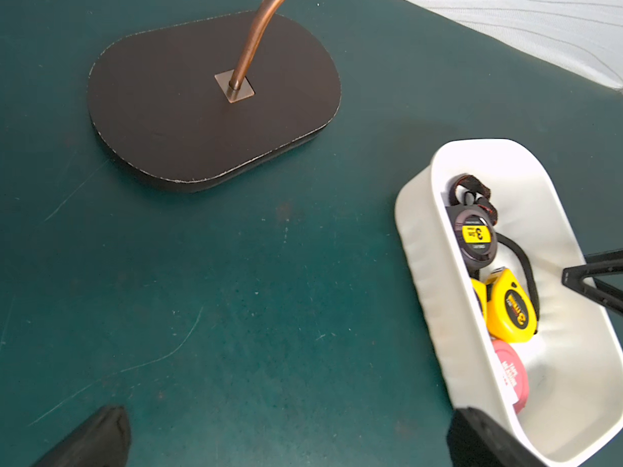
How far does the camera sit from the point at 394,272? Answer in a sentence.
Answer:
In camera coordinates, the point at 394,272 has a depth of 30.9 cm.
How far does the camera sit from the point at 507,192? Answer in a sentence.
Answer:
In camera coordinates, the point at 507,192 has a depth of 36.3 cm.
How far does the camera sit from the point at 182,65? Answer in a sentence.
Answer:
In camera coordinates, the point at 182,65 has a depth of 25.1 cm.
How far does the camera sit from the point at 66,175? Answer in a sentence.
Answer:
In camera coordinates, the point at 66,175 has a depth of 21.1 cm.
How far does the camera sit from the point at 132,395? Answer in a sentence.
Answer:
In camera coordinates, the point at 132,395 has a depth of 19.5 cm.
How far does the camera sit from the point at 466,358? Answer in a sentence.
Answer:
In camera coordinates, the point at 466,358 has a depth of 26.4 cm.
